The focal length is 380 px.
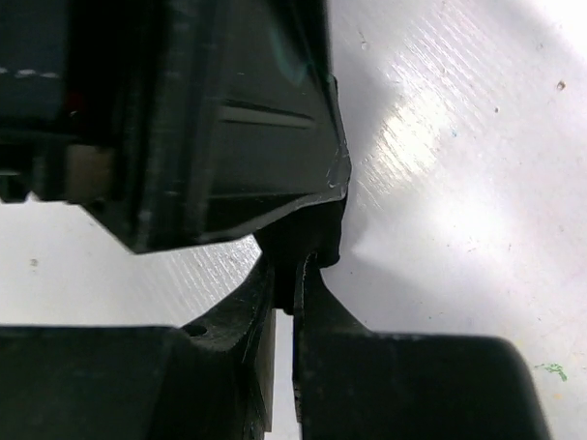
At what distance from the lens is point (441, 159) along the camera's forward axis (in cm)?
14.5

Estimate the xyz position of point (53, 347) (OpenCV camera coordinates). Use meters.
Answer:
(-0.021, 0.011, 0.033)

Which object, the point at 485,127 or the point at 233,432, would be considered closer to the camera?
the point at 233,432

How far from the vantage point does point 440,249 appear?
0.474 ft

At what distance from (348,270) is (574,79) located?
109mm

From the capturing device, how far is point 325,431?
0.029m

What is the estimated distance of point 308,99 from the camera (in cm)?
9.6

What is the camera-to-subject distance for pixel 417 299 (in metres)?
0.147

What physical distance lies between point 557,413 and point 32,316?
0.790ft

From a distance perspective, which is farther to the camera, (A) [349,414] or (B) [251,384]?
(B) [251,384]

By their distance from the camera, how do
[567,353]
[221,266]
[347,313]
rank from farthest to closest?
1. [221,266]
2. [567,353]
3. [347,313]

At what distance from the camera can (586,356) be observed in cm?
13.0

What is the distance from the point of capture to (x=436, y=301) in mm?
145

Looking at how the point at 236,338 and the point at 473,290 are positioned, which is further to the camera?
the point at 473,290

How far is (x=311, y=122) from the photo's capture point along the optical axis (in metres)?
0.100

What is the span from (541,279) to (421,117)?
75 millimetres

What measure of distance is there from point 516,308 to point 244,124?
120 mm

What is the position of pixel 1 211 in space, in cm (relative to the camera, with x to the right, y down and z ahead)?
(-15.9, -0.5, 20.9)

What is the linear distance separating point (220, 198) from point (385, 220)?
0.088 m

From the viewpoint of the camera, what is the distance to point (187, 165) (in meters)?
0.058

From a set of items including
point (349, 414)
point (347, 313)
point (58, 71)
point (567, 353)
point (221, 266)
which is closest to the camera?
point (349, 414)

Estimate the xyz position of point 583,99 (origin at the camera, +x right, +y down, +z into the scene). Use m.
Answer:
(0.104, -0.043, 0.132)
